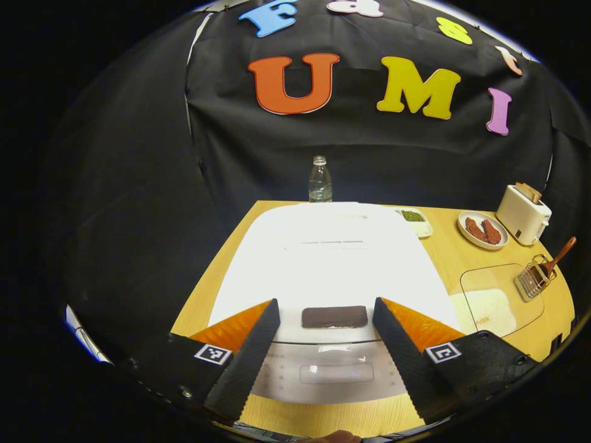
### Along the viewing direction, how far away is point (x=252, y=88) in millimeters?
approximately 571 mm

### Is point (x=344, y=117) nearer to the point the photo was taken from than point (x=194, y=333)? Return a boolean.
false

### Depth order question: does point (x=176, y=159) come after point (x=466, y=301) going away from the camera? Return a boolean.
true

### Would you say point (x=478, y=213) or point (x=410, y=326) is farther from the camera?
point (x=478, y=213)

### Could you work out the distance between point (x=194, y=333) and point (x=252, y=88) in millimeters?
approximately 851 mm

### Please give distance of point (x=466, y=301) from point (x=478, y=213). (in millimeters)
approximately 468 mm

